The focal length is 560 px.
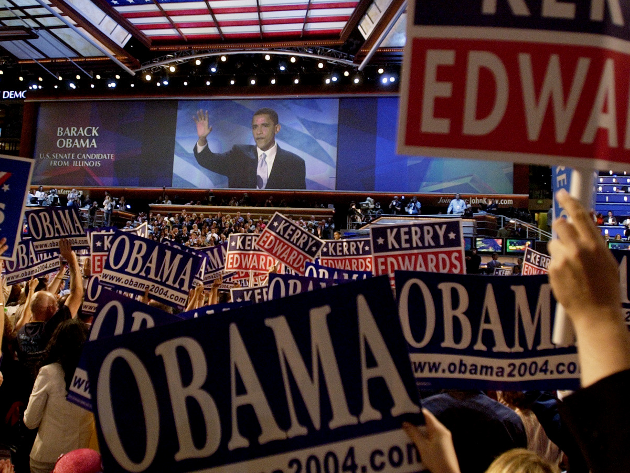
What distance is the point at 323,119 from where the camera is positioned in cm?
2639

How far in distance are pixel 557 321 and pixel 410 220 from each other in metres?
16.0

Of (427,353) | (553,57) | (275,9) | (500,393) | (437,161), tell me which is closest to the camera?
(553,57)

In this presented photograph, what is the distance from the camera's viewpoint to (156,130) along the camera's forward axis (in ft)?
89.6

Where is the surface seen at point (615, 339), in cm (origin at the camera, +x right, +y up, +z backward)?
(51, -18, -98)

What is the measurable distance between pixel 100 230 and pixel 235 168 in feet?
69.8

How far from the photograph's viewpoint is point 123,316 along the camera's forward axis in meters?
2.46

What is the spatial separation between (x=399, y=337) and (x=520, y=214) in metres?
20.3

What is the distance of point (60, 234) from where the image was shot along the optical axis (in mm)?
5148

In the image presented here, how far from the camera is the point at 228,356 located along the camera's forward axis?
56.0 inches

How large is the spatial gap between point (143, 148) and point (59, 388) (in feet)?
85.1

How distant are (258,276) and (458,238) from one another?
10.6ft

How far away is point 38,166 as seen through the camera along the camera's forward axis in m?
27.9

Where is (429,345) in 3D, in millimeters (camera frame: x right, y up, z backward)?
(514, -487, -2526)

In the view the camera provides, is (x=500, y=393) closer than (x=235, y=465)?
No

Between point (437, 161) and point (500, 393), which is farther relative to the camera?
point (437, 161)

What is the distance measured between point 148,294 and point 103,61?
80.9 feet

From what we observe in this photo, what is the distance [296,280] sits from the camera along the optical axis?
164 inches

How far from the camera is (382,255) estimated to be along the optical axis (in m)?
4.58

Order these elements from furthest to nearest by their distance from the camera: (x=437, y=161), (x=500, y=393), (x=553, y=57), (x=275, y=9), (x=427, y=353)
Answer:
1. (x=437, y=161)
2. (x=275, y=9)
3. (x=500, y=393)
4. (x=427, y=353)
5. (x=553, y=57)

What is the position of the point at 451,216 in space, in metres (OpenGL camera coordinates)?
(4.18, 0.62, -17.36)

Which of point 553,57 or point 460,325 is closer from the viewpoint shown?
point 553,57

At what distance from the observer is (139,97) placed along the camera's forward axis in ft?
90.5
